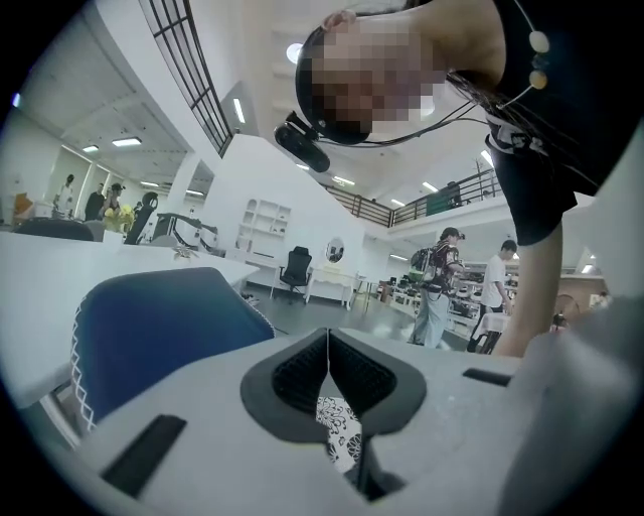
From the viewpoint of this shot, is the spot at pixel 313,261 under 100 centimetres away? no
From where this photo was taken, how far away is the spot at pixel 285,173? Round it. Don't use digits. three hundred twenty centimetres
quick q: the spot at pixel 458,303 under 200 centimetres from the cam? no
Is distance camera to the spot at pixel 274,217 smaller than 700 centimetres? yes
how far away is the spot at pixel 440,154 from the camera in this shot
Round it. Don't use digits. three hundred seventy-three centimetres
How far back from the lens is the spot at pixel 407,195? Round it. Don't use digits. six hundred ninety-five centimetres
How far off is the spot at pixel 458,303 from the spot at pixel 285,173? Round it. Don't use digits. five hundred ten centimetres
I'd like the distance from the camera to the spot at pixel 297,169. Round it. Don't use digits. three hundred twenty-nine centimetres
